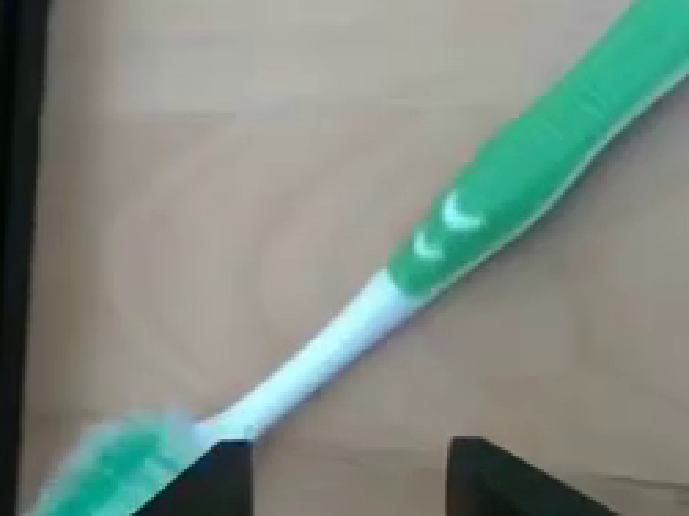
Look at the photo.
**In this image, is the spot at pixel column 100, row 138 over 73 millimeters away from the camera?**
yes

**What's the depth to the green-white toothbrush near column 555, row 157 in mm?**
121 millimeters

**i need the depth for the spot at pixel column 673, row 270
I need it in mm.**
121 millimeters

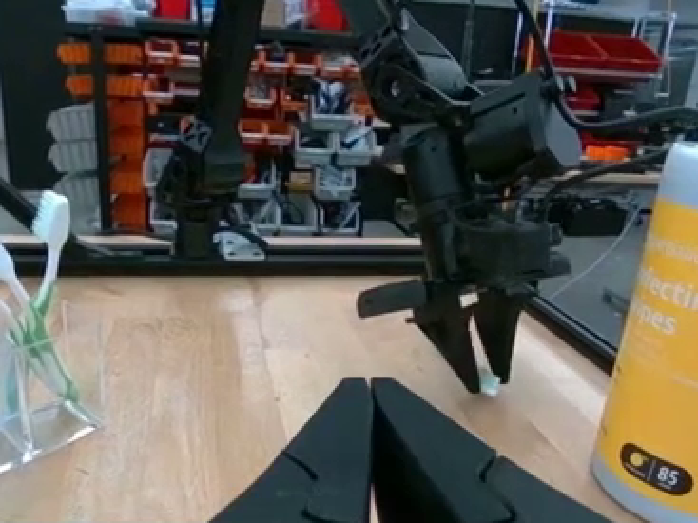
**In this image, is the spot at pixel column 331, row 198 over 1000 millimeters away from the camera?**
yes

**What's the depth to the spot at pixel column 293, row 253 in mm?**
801 millimeters

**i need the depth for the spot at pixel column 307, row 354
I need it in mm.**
549 millimeters

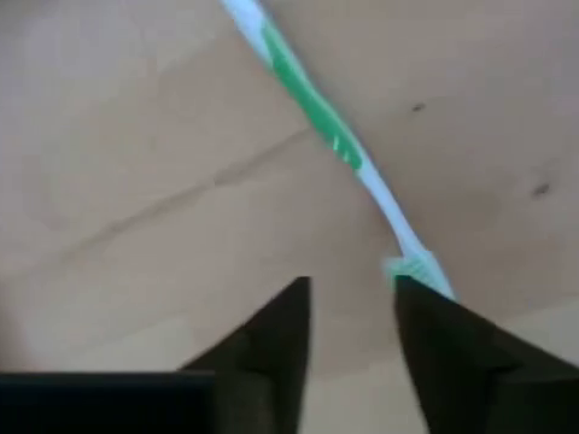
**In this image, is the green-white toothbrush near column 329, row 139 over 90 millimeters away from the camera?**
yes

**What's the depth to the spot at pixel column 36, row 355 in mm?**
205 millimeters

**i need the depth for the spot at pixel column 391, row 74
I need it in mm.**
142 millimeters

